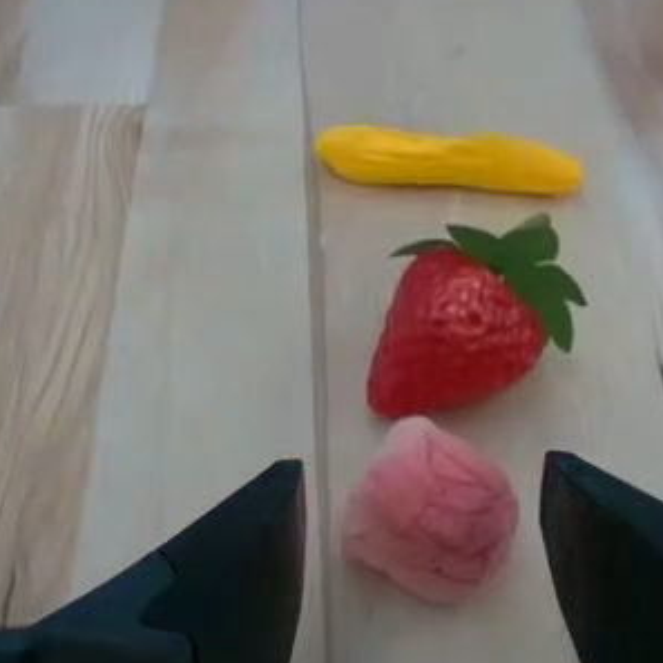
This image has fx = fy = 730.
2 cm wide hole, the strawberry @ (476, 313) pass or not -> nope
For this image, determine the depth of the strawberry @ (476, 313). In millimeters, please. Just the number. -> 130
